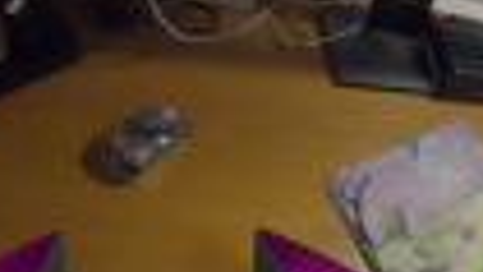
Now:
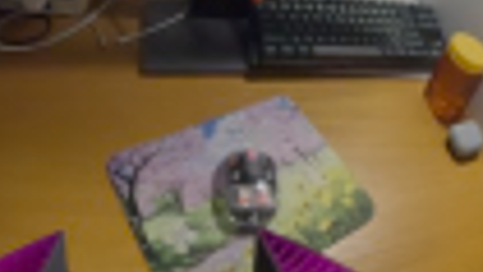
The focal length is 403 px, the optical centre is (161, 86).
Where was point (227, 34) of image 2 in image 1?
[405, 51]
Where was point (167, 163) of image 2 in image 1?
[386, 184]
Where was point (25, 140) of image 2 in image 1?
[221, 151]
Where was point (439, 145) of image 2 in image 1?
out of view
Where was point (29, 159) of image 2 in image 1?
[232, 174]
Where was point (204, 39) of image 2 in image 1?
[387, 53]
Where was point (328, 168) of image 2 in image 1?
out of view
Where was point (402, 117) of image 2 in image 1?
out of view
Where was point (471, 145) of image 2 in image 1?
out of view
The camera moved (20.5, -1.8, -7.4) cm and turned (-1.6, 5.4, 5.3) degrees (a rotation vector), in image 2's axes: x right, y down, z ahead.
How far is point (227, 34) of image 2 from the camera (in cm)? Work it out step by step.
Match in image 1: (405, 51)
Lens distortion: too large to triangulate
Depth ≈ 63.0 cm
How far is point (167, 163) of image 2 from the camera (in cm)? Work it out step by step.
Match in image 1: (386, 184)
Lens distortion: too large to triangulate
Depth ≈ 47.4 cm
